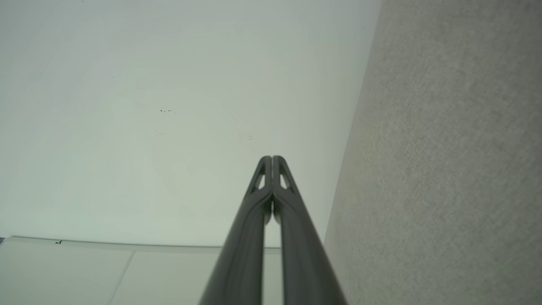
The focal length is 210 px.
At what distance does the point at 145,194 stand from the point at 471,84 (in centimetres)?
99.9

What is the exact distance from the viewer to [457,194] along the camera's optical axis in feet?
0.513

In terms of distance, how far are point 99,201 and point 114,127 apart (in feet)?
1.488

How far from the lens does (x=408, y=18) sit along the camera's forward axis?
217 millimetres

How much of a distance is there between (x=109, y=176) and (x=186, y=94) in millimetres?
523

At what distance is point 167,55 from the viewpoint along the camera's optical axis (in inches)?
21.03

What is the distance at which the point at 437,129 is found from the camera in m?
0.177

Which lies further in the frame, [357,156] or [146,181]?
[146,181]

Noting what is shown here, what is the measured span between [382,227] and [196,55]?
0.549 m

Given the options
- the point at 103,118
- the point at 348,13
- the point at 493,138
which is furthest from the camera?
the point at 103,118

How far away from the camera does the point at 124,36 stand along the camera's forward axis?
0.512 meters

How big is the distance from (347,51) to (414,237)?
44.3 cm

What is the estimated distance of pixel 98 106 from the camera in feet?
2.076

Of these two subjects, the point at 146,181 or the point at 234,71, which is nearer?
the point at 234,71

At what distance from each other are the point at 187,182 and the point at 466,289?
2.637 feet

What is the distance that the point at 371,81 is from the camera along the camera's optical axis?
310mm

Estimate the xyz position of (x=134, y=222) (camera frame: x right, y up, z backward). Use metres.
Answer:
(-0.644, -0.342, -0.968)

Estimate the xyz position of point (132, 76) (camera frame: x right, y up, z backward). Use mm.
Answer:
(-386, 209, -572)

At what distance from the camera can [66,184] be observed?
847 millimetres

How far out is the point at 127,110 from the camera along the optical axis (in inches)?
25.06

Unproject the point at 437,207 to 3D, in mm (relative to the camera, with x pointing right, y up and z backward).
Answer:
(148, -51, -177)

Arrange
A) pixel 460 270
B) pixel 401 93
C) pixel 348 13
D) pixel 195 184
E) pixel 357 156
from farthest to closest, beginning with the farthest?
pixel 195 184 → pixel 348 13 → pixel 357 156 → pixel 401 93 → pixel 460 270

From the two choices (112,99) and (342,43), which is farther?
(112,99)
